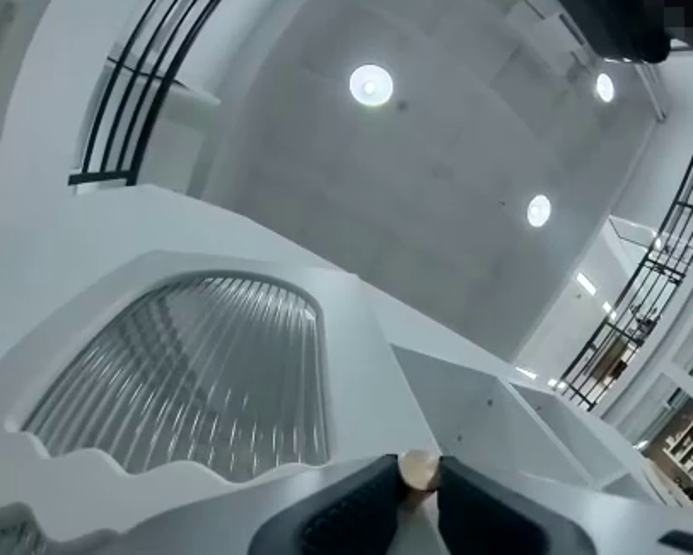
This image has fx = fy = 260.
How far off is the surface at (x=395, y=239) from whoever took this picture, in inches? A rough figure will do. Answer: 185in
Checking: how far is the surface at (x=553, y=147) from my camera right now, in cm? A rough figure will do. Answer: 392cm
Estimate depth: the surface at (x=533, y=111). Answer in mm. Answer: 3735mm
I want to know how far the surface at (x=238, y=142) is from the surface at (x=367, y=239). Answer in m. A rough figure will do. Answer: 2.50m
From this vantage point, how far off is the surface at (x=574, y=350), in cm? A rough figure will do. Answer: 484cm
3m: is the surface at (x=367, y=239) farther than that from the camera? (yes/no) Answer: yes
